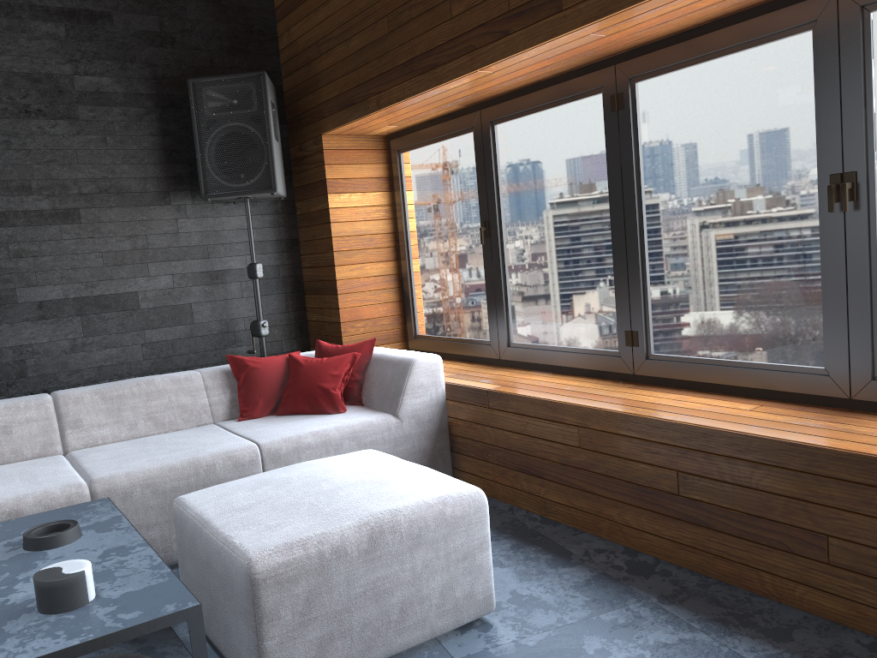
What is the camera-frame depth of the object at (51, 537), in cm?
227.9
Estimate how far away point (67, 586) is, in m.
1.79
